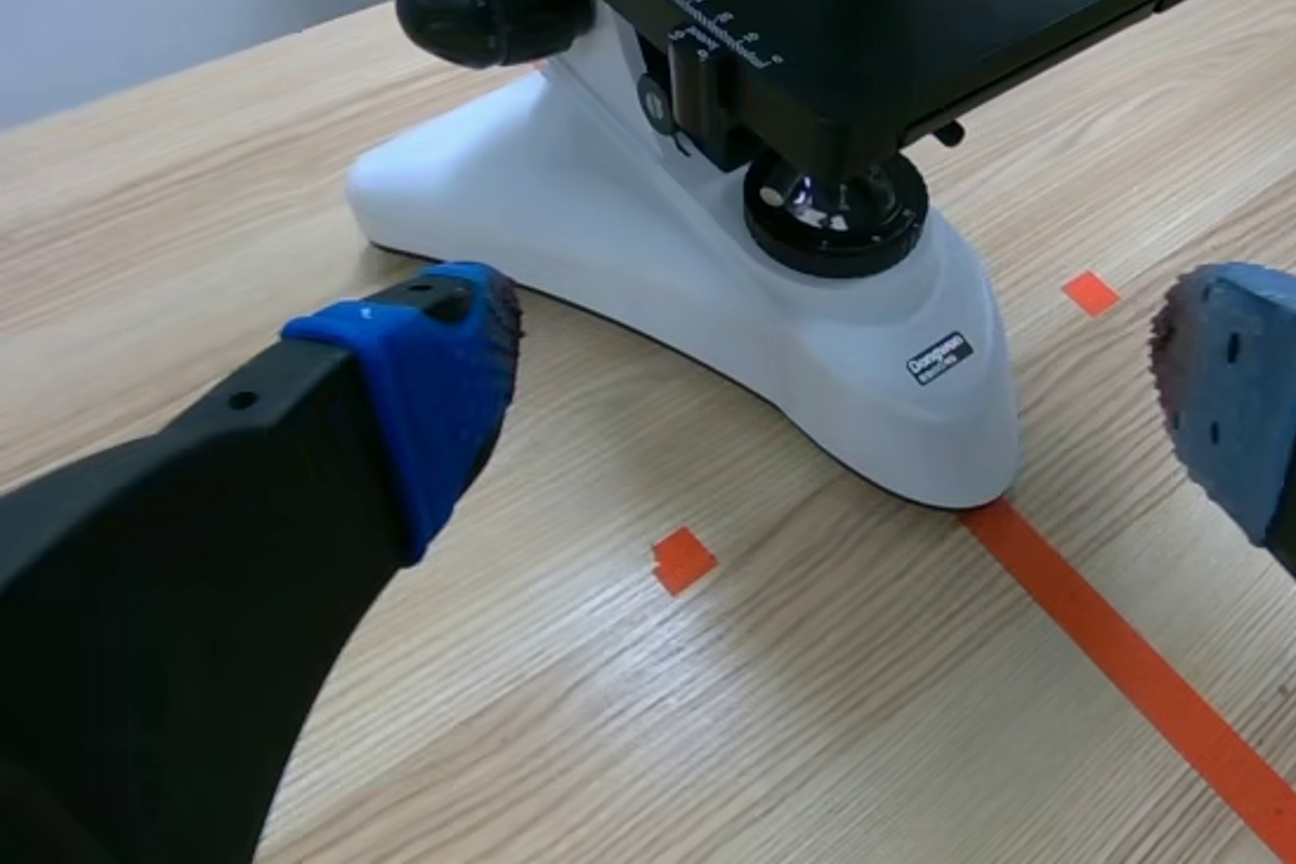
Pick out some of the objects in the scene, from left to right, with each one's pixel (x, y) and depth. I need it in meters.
- orange tape: [683, 558], 0.329 m
- orange tape: [1089, 291], 0.414 m

